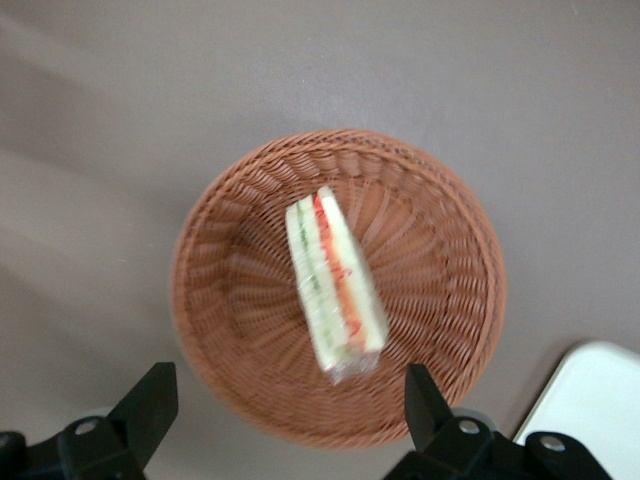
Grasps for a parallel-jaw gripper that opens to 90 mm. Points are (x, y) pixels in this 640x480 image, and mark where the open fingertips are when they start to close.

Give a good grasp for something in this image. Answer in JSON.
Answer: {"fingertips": [[297, 322], [392, 303]]}

